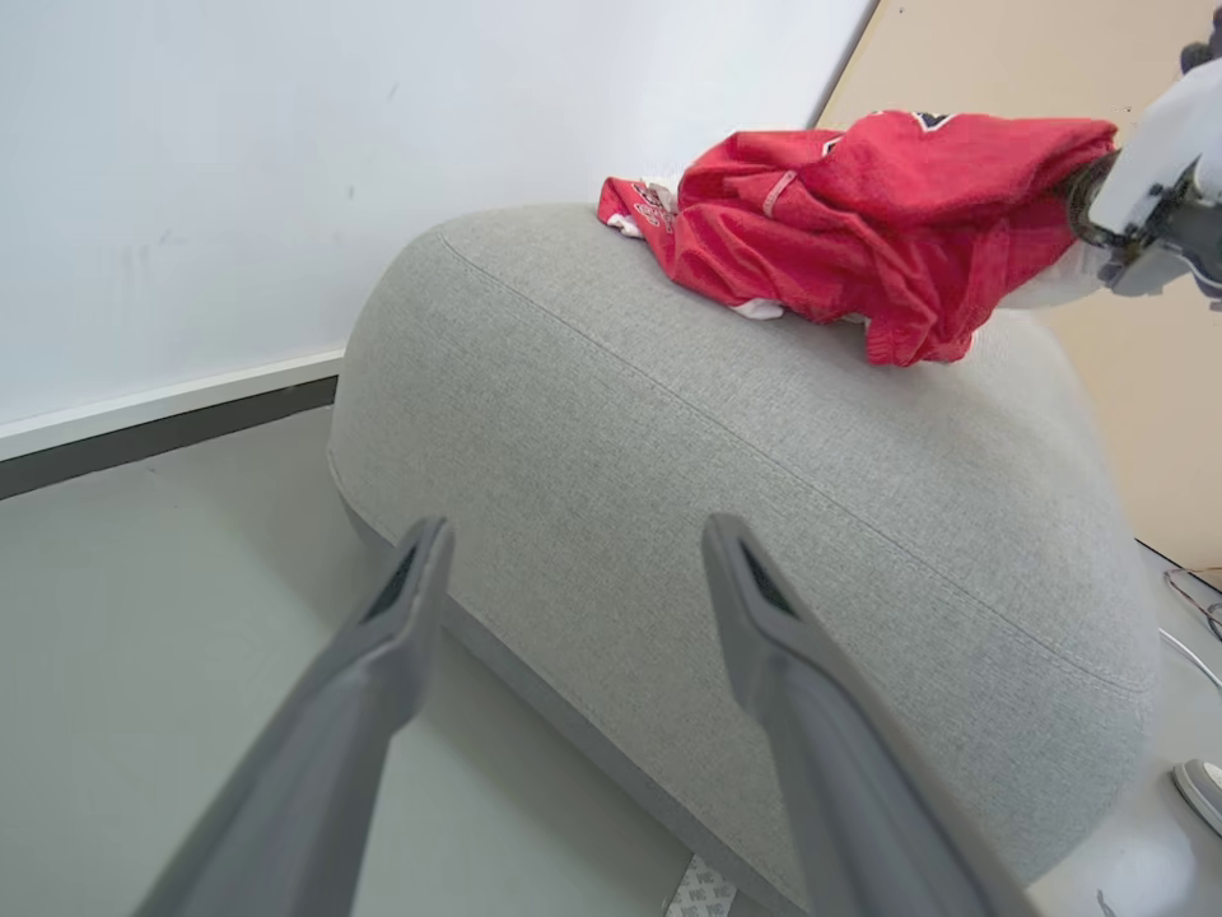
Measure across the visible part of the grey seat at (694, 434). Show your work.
Physical span: about 50.4 cm
Opposite edges: (452, 220), (1112, 805)
Apparent span = sqrt((1112 - 452)^2 + (805 - 220)^2) = 882 px
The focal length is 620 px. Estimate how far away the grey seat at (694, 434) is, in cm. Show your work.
Depth = focal length * physical span / apparent span = 620 * 50.4 / 882 = 35.4 cm
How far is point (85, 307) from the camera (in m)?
0.471
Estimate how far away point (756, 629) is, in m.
0.082
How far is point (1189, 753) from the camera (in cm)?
81.7
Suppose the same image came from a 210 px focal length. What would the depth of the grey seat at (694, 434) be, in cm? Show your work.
Depth = focal length * physical span / apparent span = 210 * 50.4 / 882 = 12.0 cm
